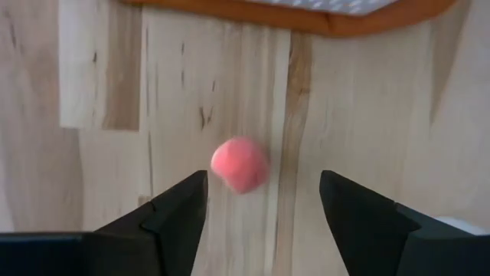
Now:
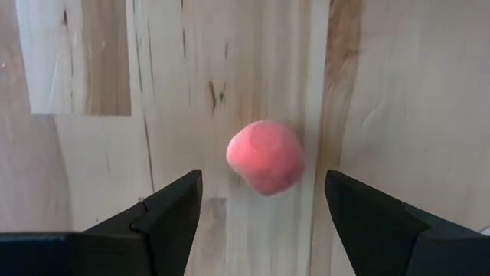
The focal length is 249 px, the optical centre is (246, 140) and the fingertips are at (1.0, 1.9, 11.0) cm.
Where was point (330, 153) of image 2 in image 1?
[290, 162]
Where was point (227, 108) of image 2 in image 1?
[212, 128]
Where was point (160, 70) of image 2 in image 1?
[163, 99]
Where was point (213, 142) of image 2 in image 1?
[200, 152]
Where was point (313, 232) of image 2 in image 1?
[278, 224]
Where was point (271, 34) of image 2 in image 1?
[246, 75]
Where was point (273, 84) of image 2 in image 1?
[247, 111]
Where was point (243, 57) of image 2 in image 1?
[225, 90]
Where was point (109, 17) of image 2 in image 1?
[128, 59]
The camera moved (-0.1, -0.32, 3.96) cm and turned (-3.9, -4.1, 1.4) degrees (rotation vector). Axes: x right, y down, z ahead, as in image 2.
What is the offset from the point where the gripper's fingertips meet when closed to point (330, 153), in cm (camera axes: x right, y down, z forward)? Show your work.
Match in image 1: (290, 162)
Lens distortion: small
Corrected for the turn = (290, 162) rotated by (3.9, 4.1, -1.4) degrees = (309, 144)
Shift in x = 309 - 330 = -21 px
Pixels from centre = 309 - 246 = 63 px
Depth = (focal length * move right - pixels from centre * move ahead) / shift = (249 * (-0.1) - 63 * 3.96) / (-21) = (-24.9 - 249.48) / (-21) = -274.38 / (-21) = 13.1 cm
Right of the camera = (x - centre x) * depth / focal length = (330 - 246) * 13.1 / 249 = 4.4 cm
Down from the camera = (y - centre y) * depth / focal length = (153 - 140) * 13.1 / 249 = 0.7 cm
Offset = (right, down, depth) - fingertips = (4.4, 0.7, 13.1) - (1.0, 1.9, 11.0) = (3.4, -1.2, 2.1) cm
Between the fingers? no
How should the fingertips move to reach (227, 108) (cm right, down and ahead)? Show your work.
Match in image 1: (212, 128)
Lens distortion: small
Corrected for the turn = (212, 128) rotated by (3.9, 4.1, -1.4) degrees = (229, 112)
Shift in y = 112 - 108 = 4 px, too small to triangulate
Depth ~ 11.8 cm
Right of the camera = (x - centre x) * depth / focal length = (227 - 246) * 11.8 / 249 = -0.9 cm
Down from the camera = (y - centre y) * depth / focal length = (108 - 140) * 11.8 / 249 = -1.5 cm
Offset = (right, down, depth) - fingertips = (-0.9, -1.5, 11.8) - (1.0, 1.9, 11.0) = (-1.9, -3.4, 0.8) cm
Between the fingers? no
